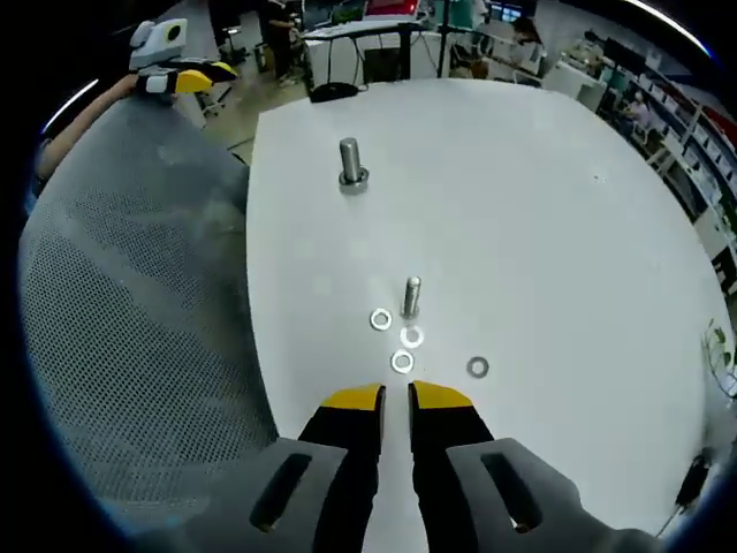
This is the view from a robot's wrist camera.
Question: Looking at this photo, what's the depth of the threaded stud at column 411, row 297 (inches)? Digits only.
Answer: 6.7

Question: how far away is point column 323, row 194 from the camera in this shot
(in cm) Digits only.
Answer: 28.2

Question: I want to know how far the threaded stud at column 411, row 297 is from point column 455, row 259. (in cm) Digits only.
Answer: 8.7

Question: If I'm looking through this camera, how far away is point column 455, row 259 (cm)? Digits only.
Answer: 23.3

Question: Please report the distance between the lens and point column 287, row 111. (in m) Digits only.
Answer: 0.433

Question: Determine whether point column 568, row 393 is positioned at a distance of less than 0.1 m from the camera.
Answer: nope

